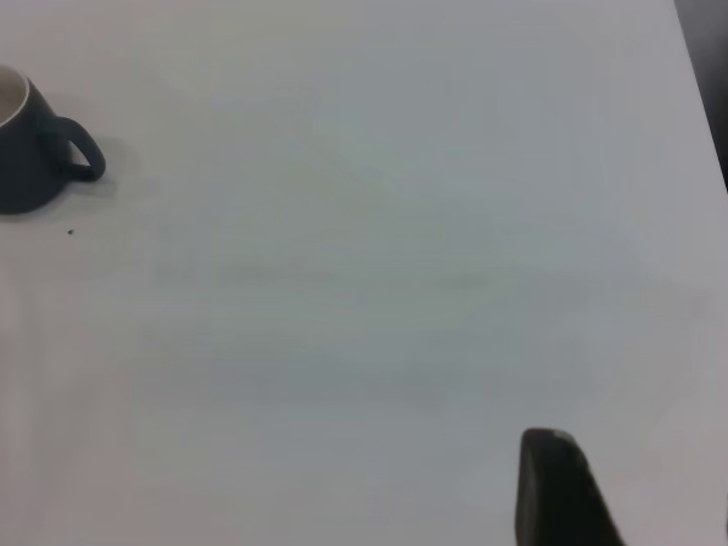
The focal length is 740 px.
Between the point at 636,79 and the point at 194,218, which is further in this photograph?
the point at 636,79

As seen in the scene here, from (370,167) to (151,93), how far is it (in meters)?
0.209

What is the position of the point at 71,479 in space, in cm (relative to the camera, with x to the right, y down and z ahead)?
(-18.5, 13.1, 47.1)

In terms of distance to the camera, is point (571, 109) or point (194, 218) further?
point (571, 109)

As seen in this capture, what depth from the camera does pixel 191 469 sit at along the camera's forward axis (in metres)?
0.473

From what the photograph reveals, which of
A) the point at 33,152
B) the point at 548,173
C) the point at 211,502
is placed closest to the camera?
the point at 211,502

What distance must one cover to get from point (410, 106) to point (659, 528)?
0.379 meters

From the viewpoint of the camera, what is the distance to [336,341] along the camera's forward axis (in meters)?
0.521

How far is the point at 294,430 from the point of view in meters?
0.486

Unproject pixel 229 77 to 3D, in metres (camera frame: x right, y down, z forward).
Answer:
(-0.119, -0.174, 0.661)

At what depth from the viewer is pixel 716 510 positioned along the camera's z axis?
458mm

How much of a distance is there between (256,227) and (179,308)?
88mm

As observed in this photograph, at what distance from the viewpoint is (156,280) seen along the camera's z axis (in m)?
0.549

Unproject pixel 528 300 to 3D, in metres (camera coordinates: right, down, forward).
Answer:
(0.119, 0.020, 0.538)

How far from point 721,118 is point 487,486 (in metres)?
0.749

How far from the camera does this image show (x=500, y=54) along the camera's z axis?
0.674 m

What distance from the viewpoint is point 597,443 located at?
1.577ft

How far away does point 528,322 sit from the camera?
52.8 centimetres

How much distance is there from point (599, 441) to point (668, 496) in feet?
0.166

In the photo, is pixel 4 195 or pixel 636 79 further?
pixel 636 79

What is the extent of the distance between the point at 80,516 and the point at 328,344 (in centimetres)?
19.0

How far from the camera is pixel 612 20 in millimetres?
696

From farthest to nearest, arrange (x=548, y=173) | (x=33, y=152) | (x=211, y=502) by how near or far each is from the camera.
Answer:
(x=548, y=173)
(x=33, y=152)
(x=211, y=502)
